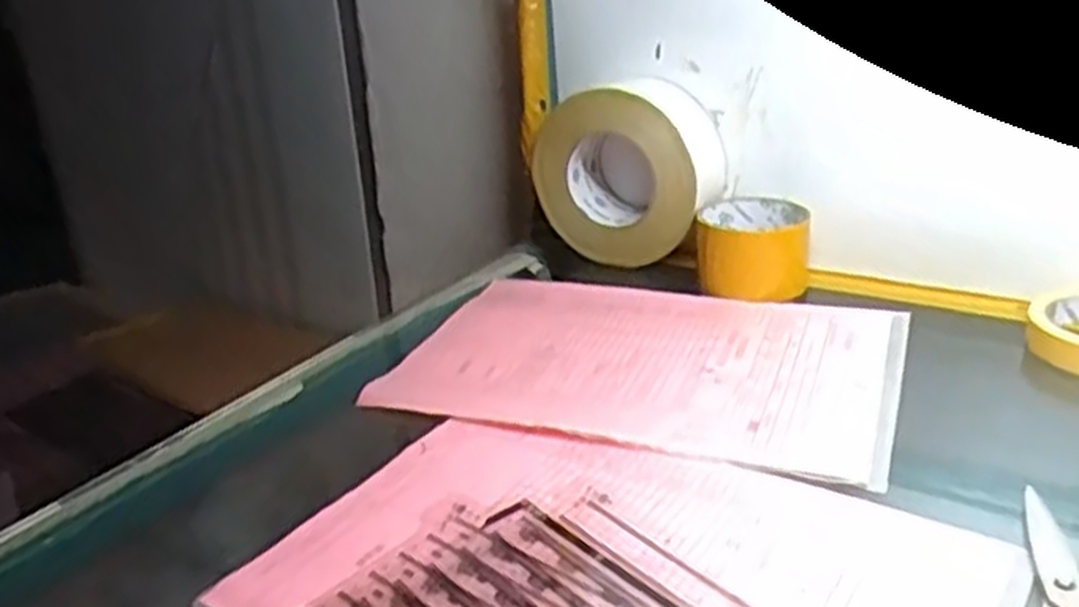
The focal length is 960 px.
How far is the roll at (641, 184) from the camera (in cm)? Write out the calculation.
Edges: (530, 173), (726, 173)
Actual size: about 15.4 cm
Size in pixels = 726 - 530 = 196 px
Distance = focal length * actual size / size in pixels = 960 * 15.4 / 196 = 75.4 cm
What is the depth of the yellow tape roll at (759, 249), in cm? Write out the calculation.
Edges: (696, 249), (809, 249)
Actual size: about 8.4 cm
Size in pixels = 809 - 696 = 113 px
Distance = focal length * actual size / size in pixels = 960 * 8.4 / 113 = 71.4 cm
